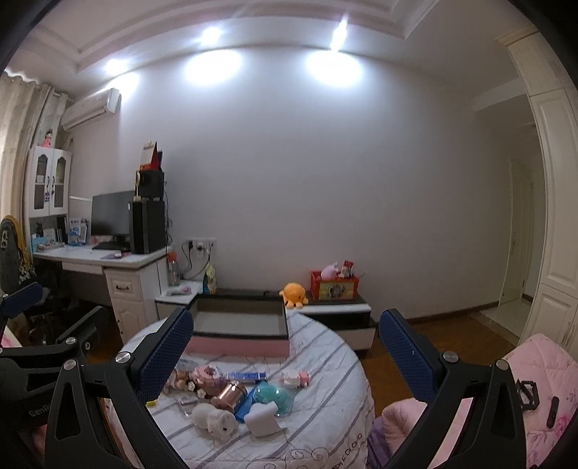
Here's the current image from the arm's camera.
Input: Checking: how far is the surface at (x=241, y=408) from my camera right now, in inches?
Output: About 11.5 in from the camera.
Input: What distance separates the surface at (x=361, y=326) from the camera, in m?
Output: I'd say 1.392 m.
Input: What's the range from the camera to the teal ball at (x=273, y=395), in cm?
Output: About 30.8 cm from the camera.
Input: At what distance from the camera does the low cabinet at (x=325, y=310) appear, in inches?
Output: Its depth is about 54.5 in.
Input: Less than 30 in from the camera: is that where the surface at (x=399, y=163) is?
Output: no
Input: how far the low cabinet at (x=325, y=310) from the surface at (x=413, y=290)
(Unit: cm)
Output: My estimate is 101.8 cm.
